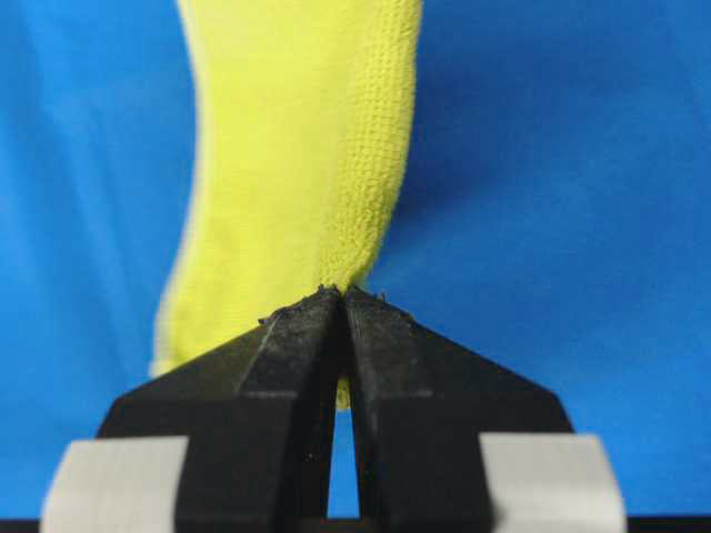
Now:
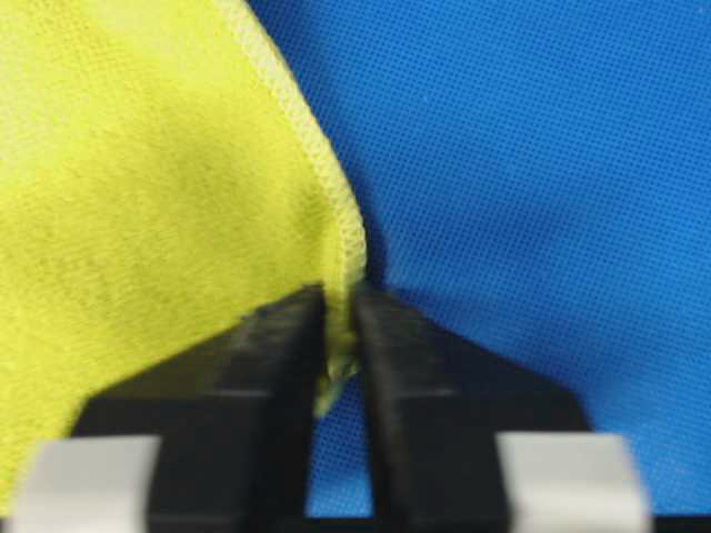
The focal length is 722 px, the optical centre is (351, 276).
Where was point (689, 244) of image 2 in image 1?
out of view
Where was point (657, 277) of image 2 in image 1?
out of view
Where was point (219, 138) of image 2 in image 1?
out of view
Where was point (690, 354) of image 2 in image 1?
out of view
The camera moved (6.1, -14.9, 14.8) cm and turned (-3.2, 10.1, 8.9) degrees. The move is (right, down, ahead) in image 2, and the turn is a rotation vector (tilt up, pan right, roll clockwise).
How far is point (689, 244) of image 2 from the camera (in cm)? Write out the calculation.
In image 1: out of view, so can't triangulate
Estimated depth ≈ 17.6 cm
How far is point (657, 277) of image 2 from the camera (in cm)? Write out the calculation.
In image 1: out of view, so can't triangulate
Estimated depth ≈ 17.6 cm
